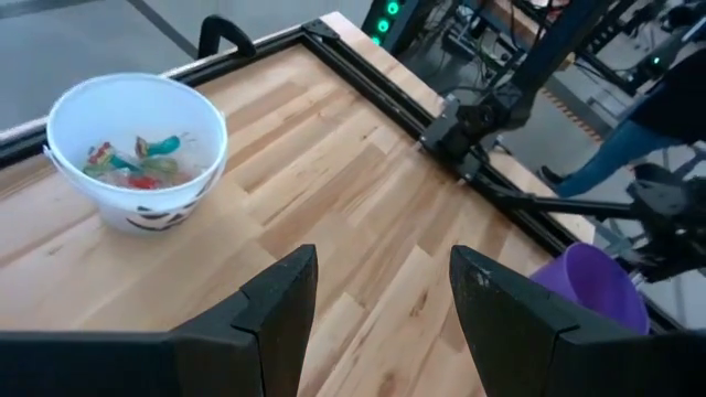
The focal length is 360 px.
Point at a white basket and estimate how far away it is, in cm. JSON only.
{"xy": [132, 143], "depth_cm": 38.4}
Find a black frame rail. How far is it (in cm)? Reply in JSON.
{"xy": [386, 94], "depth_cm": 71.5}
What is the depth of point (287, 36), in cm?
67.7
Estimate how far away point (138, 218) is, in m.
0.352
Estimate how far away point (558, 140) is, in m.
3.003
